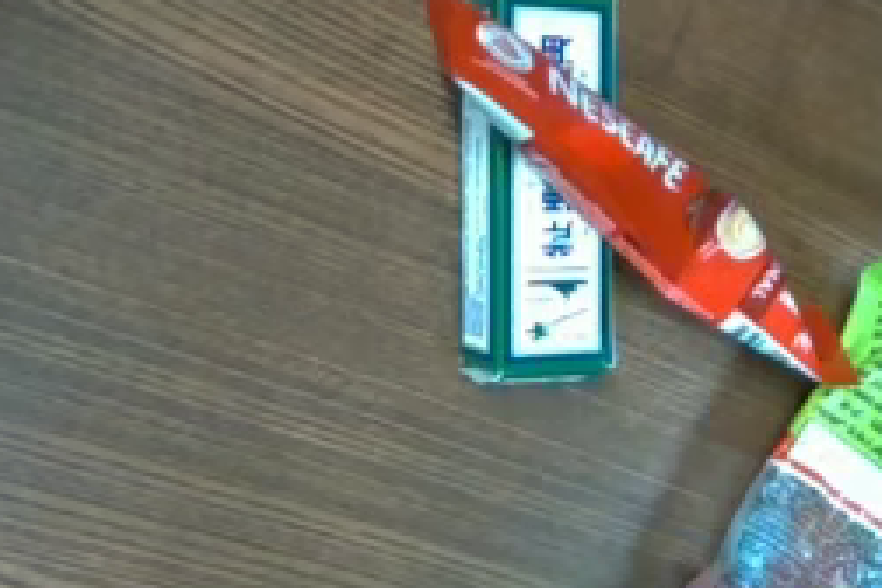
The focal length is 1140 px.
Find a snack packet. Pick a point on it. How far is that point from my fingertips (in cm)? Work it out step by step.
Where the fingertips would meet: at (479, 555), depth ~ 9.5 cm
Snack packet: at (677, 225), depth ~ 28.4 cm
Ahead = object depth - fingertip depth = 28.4 - 9.5 = 18.9 cm
Right of the fingertips ~ 4.7 cm
Down from the fingertips ~ -1.6 cm
Distance = sqrt(ahead**2 + right**2 + down**2) = sqrt(18.9**2 + 4.7**2 + (-1.6)**2) = 19.5 cm
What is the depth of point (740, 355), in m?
0.322
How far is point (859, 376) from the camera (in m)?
0.313
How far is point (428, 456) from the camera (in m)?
0.291
